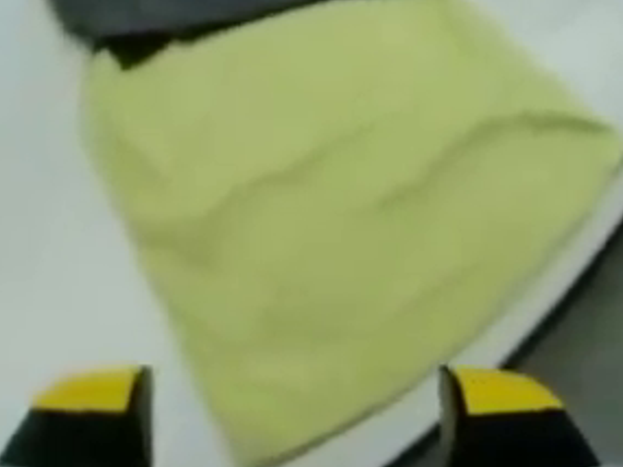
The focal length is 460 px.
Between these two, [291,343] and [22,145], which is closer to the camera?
[291,343]

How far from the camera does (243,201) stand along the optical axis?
0.734 ft

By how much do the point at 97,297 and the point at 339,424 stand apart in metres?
0.117

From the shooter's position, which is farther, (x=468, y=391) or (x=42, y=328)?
(x=42, y=328)

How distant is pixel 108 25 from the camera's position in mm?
256

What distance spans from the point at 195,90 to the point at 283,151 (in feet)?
0.219

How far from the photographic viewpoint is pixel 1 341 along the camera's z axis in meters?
0.166

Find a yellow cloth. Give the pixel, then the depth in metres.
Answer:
[339, 190], 0.241 metres

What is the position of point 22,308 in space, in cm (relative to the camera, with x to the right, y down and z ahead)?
(-12.7, 3.7, 17.6)

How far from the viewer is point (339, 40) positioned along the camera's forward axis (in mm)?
311

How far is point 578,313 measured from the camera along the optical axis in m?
0.272

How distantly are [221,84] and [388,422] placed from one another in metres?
0.207

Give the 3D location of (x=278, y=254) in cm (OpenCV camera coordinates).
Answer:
(-1.5, 1.0, 21.4)

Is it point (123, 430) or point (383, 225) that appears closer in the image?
point (123, 430)

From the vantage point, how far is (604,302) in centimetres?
27.3

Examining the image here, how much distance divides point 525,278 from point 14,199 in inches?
10.84

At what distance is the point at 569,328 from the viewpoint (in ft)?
0.865

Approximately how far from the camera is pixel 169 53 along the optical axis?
26.9cm
